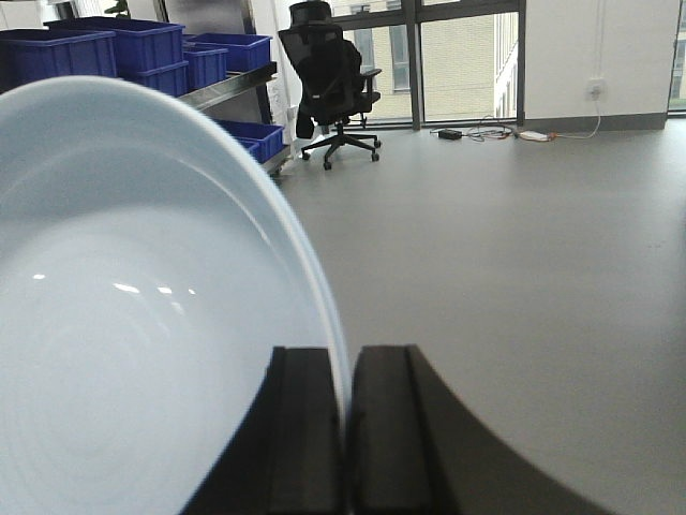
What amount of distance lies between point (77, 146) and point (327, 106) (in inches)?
136.13

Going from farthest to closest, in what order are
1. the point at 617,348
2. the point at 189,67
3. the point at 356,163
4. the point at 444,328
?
the point at 356,163, the point at 189,67, the point at 444,328, the point at 617,348

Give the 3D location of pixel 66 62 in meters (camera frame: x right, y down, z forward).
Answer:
(-0.908, -0.581, 1.765)

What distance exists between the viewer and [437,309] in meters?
1.903

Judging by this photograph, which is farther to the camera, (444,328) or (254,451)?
(444,328)

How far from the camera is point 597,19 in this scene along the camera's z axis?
11.217 feet

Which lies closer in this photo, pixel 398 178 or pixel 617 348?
pixel 617 348

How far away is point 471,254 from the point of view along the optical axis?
2.252 m

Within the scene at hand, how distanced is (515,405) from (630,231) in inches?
47.53

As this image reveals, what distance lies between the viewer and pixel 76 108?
0.173 meters

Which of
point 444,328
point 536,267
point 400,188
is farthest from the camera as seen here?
point 400,188

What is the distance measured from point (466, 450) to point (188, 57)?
261.4cm

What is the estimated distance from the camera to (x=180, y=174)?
19.3 cm

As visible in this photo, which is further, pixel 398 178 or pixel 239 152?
pixel 398 178

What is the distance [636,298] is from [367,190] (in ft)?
5.473

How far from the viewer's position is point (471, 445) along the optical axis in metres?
0.078

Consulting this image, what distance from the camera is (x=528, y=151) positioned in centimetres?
342.4

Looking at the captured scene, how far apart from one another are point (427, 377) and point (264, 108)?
3578mm

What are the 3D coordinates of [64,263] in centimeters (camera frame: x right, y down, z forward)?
(-10.0, 0.9, 19.3)

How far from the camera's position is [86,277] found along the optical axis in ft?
0.665

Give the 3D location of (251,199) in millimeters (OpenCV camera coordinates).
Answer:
(-27, -12, 154)

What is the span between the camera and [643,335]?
5.379ft

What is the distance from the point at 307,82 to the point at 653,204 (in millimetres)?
2204
